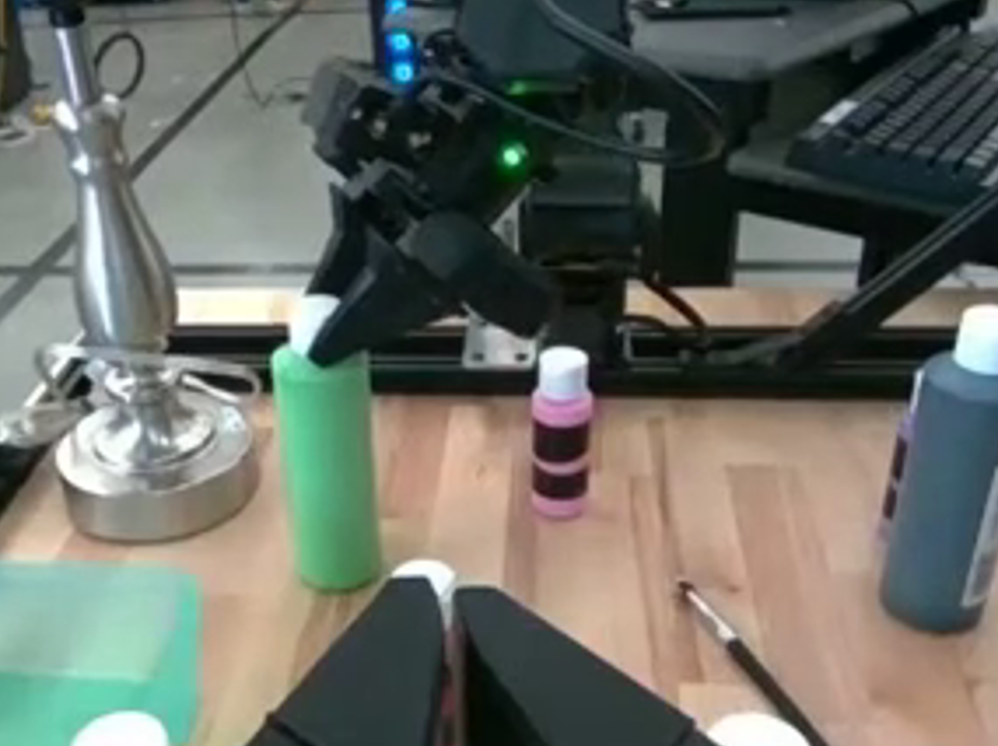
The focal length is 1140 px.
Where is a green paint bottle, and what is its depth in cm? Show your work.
Pixel: (330, 474)
Edges: (315, 295), (334, 589)
Span in the image = sqrt((334 - 315)**2 + (589 - 295)**2) = 295 px
Actual span ~ 13.7 cm
Depth = focal length * actual span / span in the image = 1140 * 13.7 / 295 = 52.9 cm
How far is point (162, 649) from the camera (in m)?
0.502
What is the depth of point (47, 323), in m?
2.489
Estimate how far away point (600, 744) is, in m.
0.073
